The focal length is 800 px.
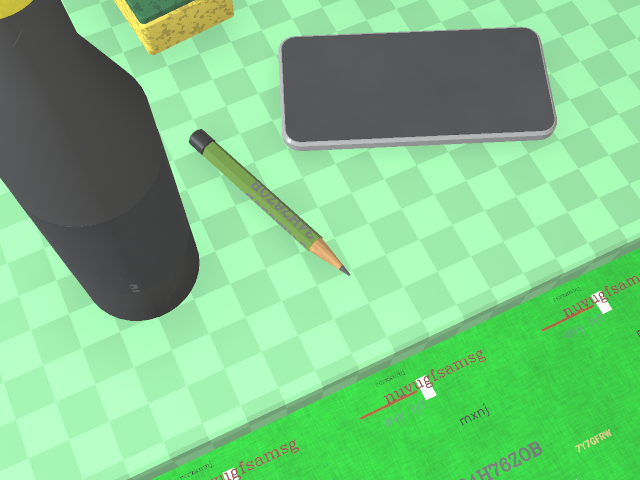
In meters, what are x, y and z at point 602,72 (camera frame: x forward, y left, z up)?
(0.467, -0.164, 0.098)

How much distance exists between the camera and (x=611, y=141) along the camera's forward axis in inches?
17.66

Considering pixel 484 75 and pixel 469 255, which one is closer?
pixel 469 255

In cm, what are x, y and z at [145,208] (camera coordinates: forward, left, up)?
(31.1, 6.8, 1.2)

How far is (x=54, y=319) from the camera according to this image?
0.404 meters

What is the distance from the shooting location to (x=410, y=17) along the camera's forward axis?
481 millimetres

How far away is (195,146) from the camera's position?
436mm

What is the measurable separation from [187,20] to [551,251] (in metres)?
0.240

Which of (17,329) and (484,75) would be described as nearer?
(17,329)

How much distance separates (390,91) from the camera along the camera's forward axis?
0.450m

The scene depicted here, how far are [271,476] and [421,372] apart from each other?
27.9 cm

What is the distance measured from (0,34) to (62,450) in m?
0.225

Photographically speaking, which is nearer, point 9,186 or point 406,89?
point 9,186

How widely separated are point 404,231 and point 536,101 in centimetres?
10.8

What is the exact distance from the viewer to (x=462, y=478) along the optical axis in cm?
119.0

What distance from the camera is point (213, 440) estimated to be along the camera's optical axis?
386 mm

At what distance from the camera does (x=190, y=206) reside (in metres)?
0.430
